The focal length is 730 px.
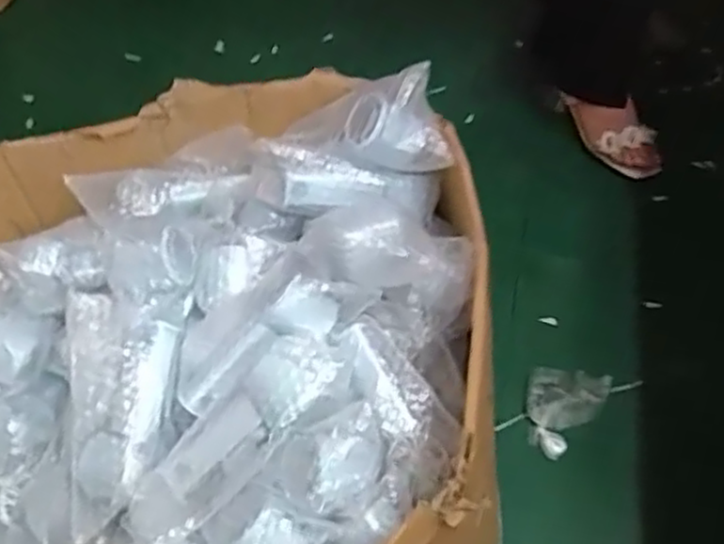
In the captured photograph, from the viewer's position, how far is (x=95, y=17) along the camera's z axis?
1.480 metres

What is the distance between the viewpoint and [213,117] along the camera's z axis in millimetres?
757

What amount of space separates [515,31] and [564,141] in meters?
0.427

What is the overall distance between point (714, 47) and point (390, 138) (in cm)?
88.6

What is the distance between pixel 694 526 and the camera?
0.822 meters

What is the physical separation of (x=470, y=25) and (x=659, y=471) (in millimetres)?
995

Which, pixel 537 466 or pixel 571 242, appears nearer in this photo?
pixel 537 466

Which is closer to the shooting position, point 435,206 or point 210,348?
point 210,348

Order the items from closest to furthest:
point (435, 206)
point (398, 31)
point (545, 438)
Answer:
1. point (435, 206)
2. point (545, 438)
3. point (398, 31)

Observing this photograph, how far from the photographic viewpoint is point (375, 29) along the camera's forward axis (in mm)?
1611

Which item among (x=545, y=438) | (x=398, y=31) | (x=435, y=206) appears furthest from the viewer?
(x=398, y=31)

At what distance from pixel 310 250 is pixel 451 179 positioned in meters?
0.145

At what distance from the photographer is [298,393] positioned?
1.852 feet

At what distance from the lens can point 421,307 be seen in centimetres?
66.8

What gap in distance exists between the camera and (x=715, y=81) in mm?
1199

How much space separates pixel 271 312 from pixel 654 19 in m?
1.061

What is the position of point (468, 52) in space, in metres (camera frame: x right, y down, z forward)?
(0.223, -0.459, 1.533)

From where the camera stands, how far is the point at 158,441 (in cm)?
62.2

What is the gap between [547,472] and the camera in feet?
2.788

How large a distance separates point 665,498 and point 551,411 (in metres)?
0.158

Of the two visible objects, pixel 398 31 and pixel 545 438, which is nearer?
pixel 545 438

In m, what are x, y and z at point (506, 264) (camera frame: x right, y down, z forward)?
(0.217, -0.011, 1.105)

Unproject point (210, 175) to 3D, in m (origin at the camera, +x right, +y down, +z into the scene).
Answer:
(-0.161, -0.102, 0.779)
